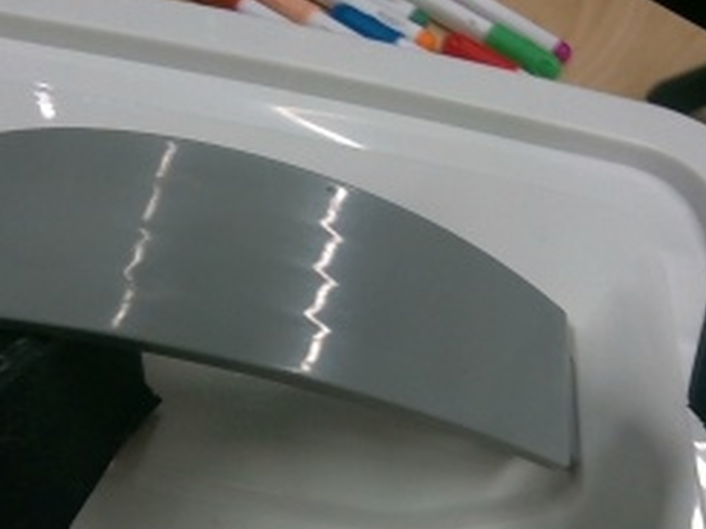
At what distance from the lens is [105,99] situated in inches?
5.70

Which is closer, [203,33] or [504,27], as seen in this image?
[203,33]

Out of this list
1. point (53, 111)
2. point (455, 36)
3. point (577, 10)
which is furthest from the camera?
point (577, 10)

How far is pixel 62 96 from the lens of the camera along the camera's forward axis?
0.467ft

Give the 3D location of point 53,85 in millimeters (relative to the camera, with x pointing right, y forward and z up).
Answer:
(-68, 144, 41)

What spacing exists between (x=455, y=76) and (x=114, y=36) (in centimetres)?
8.3

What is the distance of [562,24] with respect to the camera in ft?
1.31

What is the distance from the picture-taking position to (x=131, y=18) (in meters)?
0.15

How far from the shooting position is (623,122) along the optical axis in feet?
0.51

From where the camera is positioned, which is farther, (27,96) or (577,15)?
(577,15)

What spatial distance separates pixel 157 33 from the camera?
147mm

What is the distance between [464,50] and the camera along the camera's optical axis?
1.158ft

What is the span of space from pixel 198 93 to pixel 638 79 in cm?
31.6

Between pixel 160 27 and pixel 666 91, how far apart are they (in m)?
0.29

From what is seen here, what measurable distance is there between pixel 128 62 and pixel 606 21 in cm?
35.6

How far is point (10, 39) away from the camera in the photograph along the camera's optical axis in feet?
0.48

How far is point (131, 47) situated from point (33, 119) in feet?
0.09

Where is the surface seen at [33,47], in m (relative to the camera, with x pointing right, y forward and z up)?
(-0.075, 0.147, 0.051)

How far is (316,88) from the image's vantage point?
0.510 feet

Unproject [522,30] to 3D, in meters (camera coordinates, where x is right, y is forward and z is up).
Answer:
(0.100, 0.370, 0.138)

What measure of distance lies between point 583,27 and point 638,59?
0.04 meters

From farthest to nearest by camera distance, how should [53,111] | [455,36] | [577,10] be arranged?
1. [577,10]
2. [455,36]
3. [53,111]

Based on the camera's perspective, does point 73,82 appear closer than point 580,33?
Yes
